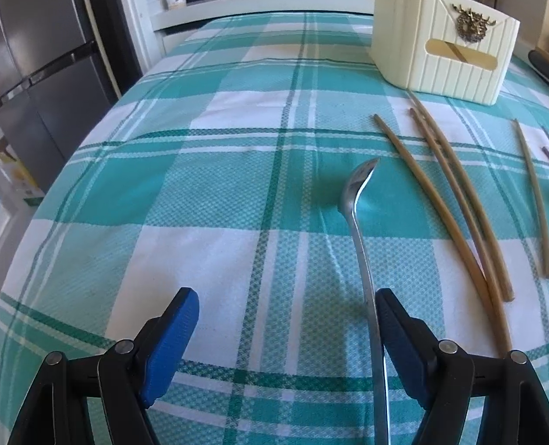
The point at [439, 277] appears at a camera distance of 12.4 cm.
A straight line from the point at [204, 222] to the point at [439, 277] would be 13.8 cm long.
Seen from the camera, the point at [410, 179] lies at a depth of 16.7 cm.
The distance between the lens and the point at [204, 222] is 15.8 cm.
